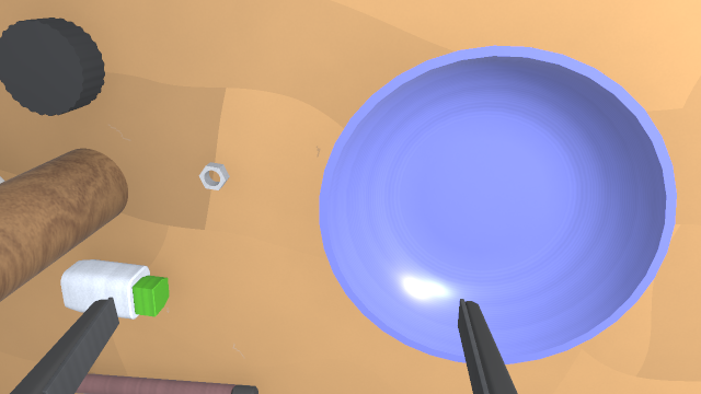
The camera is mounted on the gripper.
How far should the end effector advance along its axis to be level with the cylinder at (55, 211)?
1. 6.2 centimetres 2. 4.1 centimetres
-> 1. 6.2 centimetres
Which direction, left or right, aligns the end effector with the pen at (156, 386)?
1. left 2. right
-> 1. left
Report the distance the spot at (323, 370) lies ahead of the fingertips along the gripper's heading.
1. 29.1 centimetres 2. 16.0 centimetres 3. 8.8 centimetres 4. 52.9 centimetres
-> 3. 8.8 centimetres
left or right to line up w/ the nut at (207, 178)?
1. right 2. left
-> 2. left
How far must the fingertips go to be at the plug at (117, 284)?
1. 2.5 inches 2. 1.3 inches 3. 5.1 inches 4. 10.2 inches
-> 3. 5.1 inches
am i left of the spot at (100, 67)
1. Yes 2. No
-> 2. No
